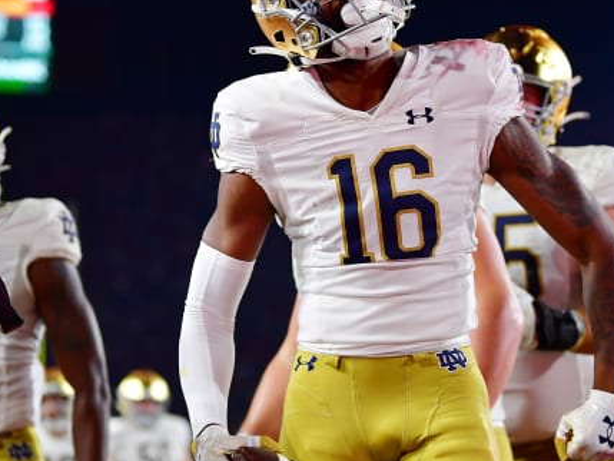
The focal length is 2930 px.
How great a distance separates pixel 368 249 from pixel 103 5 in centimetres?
2730

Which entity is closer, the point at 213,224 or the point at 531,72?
the point at 213,224

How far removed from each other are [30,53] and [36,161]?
25.8 ft

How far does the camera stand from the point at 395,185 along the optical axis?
5004 millimetres

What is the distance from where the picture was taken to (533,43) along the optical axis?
25.1 feet

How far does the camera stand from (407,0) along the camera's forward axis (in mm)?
5385

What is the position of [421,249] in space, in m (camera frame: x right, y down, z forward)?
(0.20, 0.03, 5.01)

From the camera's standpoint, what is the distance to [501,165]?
5183 mm

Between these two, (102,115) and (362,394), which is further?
(102,115)

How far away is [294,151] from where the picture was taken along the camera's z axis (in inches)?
202

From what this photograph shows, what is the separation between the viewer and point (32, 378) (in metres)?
7.35

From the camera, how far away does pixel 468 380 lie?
5004 millimetres

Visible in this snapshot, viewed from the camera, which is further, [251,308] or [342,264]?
[251,308]

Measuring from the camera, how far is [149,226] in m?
34.0

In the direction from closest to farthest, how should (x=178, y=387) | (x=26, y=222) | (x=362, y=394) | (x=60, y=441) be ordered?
1. (x=362, y=394)
2. (x=26, y=222)
3. (x=60, y=441)
4. (x=178, y=387)

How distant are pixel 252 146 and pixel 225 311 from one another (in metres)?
0.32

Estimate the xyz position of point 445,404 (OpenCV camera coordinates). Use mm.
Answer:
(233, 292, 4929)

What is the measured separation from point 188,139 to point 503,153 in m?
30.1

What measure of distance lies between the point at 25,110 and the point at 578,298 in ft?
90.5

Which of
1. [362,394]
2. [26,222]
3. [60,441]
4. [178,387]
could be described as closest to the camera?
[362,394]

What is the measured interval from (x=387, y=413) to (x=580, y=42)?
2963 centimetres

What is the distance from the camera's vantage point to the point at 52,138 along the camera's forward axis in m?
34.4

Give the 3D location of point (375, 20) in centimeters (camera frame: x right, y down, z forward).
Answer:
(12, -37, 517)
